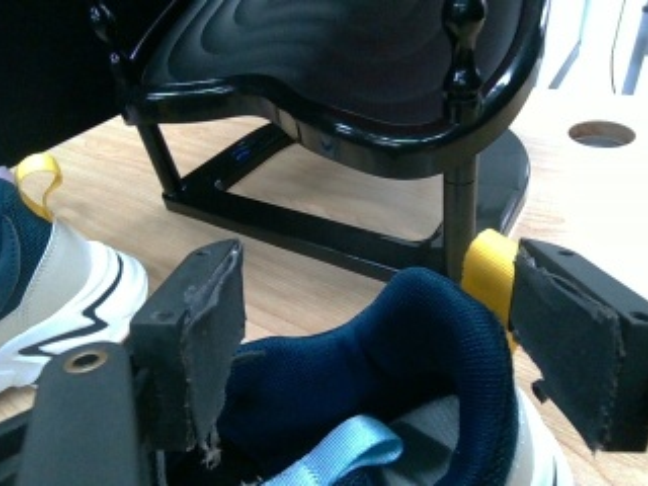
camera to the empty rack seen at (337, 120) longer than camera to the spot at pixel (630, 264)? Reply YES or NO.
NO
